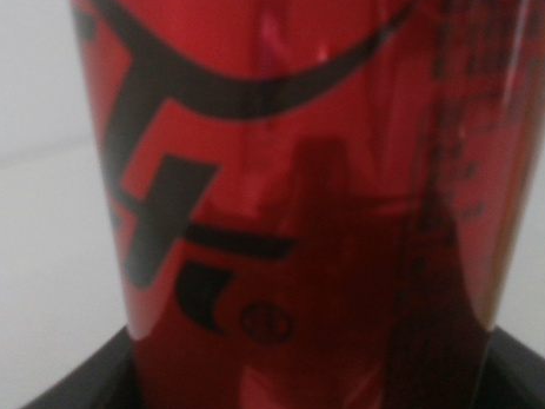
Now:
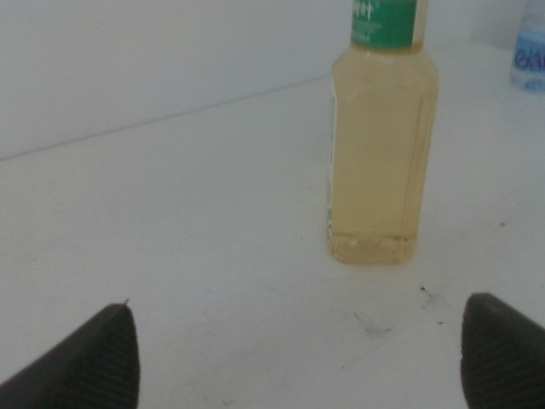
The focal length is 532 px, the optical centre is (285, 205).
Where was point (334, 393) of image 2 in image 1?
out of view
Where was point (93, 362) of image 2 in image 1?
on the gripper
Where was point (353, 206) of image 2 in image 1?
out of view
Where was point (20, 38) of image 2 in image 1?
out of view
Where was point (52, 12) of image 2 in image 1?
out of view
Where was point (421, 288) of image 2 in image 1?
out of view
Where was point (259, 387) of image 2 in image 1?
out of view
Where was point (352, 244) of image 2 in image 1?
out of view
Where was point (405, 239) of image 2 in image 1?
out of view
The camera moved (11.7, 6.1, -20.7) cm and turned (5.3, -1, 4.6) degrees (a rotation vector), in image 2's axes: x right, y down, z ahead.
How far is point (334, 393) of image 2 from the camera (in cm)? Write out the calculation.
In image 1: out of view, so can't triangulate
Depth by eye ≈ 27.9 cm
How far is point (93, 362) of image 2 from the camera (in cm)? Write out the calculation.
In image 1: it moves with the camera, so can't triangulate
Depth by eye ≈ 9.3 cm
